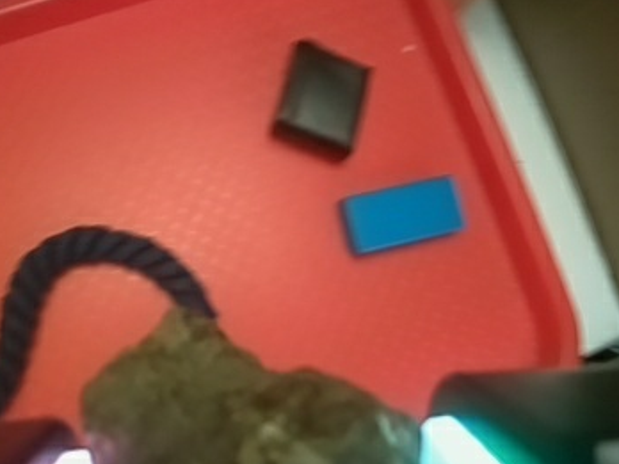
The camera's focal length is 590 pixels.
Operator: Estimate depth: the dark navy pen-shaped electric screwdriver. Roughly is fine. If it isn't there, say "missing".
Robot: missing
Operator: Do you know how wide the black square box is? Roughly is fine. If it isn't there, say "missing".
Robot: ~4 centimeters.
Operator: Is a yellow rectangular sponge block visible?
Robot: No.
